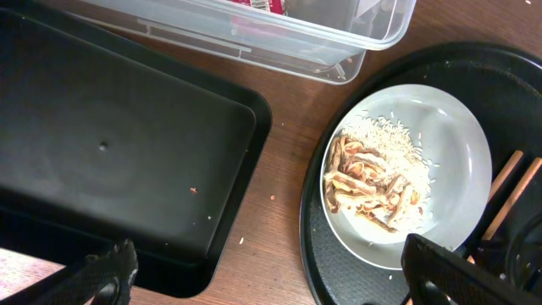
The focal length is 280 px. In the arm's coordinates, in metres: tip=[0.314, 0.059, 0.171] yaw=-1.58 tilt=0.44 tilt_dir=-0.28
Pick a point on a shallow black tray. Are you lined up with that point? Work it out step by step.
Shallow black tray: at (129, 128)
Spot straight below the gripper: (248, 183)
Offset right in the picture ≈ -0.111 m
Offset up in the picture ≈ 0.050 m
Picture right, in the arm's axes = (cos(yaw), sin(yaw)) = (cos(-1.58), sin(-1.58)) = (-0.009, -1.000)
Picture up, in the arm's axes = (-sin(yaw), cos(yaw)) = (1.000, -0.009)
Move = offset right × picture right + offset up × picture up = -0.111 × (-0.009, -1.000) + 0.050 × (1.000, -0.009) = (0.051, 0.111) m
Target = tip + move = (0.314, 0.059) + (0.051, 0.111) = (0.365, 0.170) m
Distance to move = √(0.051² + 0.111²) = 0.122 m
Lined up (within 0.02 m)? 0.122 ≥ 0.02, so no
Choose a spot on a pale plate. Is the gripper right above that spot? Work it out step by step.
Pale plate: at (429, 111)
Spot straight below the gripper: (248, 183)
Offset right in the picture ≈ 0.189 m
Offset up in the picture ≈ 0.073 m
Picture right, in the arm's axes = (cos(yaw), sin(yaw)) = (cos(-1.58), sin(-1.58)) = (-0.009, -1.000)
Picture up, in the arm's axes = (-sin(yaw), cos(yaw)) = (1.000, -0.009)
Move = offset right × picture right + offset up × picture up = 0.189 × (-0.009, -1.000) + 0.073 × (1.000, -0.009) = (0.071, -0.190) m
Target = tip + move = (0.314, 0.059) + (0.071, -0.190) = (0.385, -0.131) m
Distance to move = √(0.071² + (-0.190)²) = 0.203 m
Lined up (within 0.02 m)? 0.203 ≥ 0.02, so no
